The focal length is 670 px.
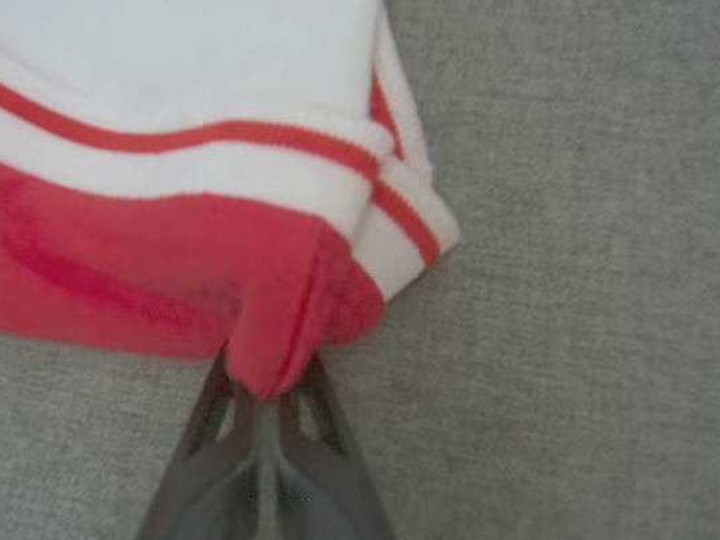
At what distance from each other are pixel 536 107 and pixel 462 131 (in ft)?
0.04

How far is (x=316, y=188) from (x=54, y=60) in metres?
0.06

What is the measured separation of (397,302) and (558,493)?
0.122ft

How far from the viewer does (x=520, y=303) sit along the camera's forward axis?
0.355ft

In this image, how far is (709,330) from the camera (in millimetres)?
106

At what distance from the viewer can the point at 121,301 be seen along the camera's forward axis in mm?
105

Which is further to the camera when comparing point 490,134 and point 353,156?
point 490,134

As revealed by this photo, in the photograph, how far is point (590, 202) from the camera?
113 mm

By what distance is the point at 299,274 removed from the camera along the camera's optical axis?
0.09 metres

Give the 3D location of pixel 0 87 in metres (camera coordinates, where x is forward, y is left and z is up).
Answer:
(0.111, 0.063, 0.032)

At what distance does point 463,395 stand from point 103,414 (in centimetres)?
5.9

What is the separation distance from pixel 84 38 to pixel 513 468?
10.3cm

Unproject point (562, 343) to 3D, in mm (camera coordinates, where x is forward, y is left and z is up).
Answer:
(106, -31, -11)

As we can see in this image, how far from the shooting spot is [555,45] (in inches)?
4.83

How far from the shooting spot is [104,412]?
0.348ft

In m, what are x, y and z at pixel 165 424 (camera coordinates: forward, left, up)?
(0.105, 0.032, -0.025)

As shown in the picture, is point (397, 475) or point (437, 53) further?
point (437, 53)

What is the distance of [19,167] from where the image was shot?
4.16 inches

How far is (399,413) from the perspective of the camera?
10.4 centimetres

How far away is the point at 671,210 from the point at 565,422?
0.128 feet
